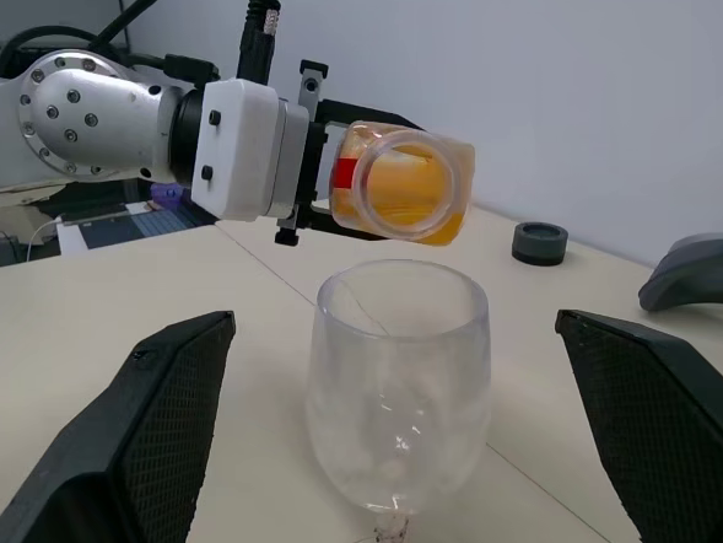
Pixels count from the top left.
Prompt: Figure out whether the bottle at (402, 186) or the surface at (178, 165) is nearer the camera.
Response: The bottle at (402, 186) is nearer the lens.

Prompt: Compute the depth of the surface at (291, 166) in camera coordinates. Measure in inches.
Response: Its depth is about 8 inches.

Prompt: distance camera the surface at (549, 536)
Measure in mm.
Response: About 273 millimeters from the camera.

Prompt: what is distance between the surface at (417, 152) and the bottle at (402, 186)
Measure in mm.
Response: approx 14 millimeters

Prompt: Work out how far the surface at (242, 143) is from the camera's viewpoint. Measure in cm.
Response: It's 19 centimeters away.

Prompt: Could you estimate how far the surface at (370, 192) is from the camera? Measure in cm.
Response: I'd estimate 19 centimeters.

